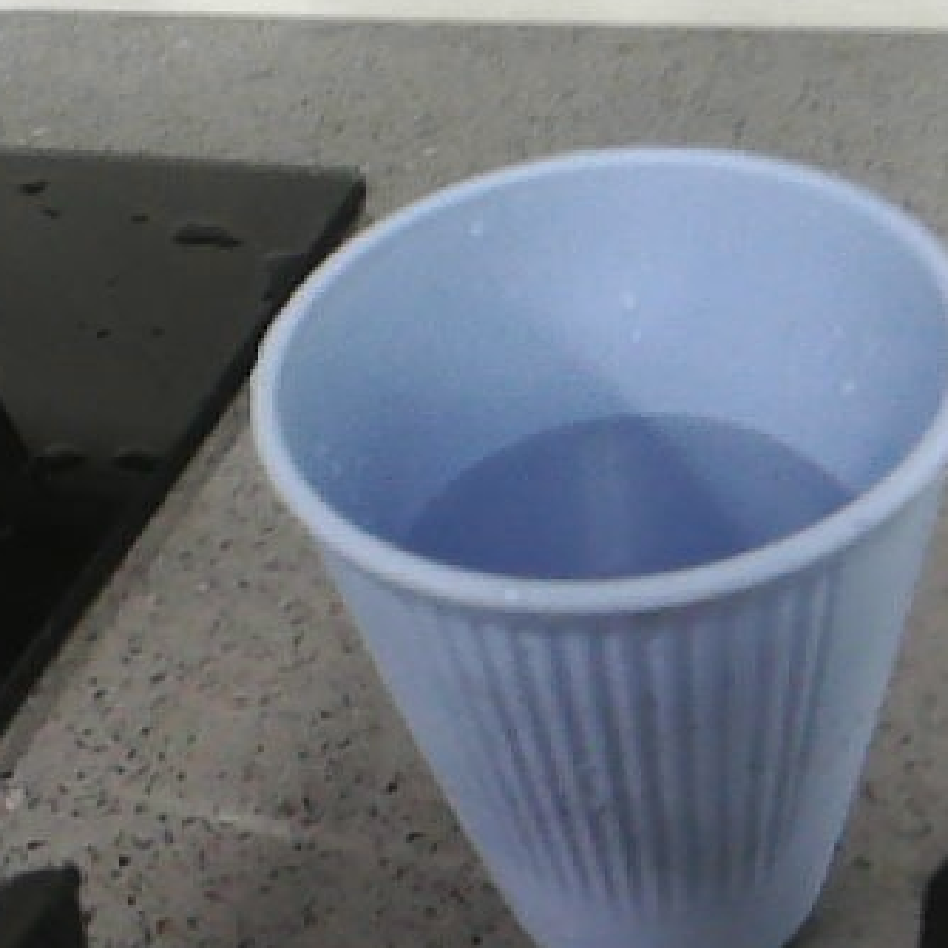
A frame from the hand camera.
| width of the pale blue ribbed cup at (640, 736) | 7.5 cm |
